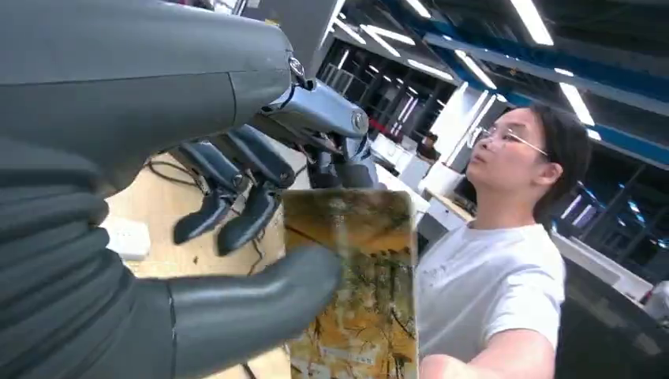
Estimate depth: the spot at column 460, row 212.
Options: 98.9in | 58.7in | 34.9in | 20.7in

98.9in

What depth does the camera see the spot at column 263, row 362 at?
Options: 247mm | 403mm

403mm

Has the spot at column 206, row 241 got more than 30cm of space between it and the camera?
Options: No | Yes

Yes

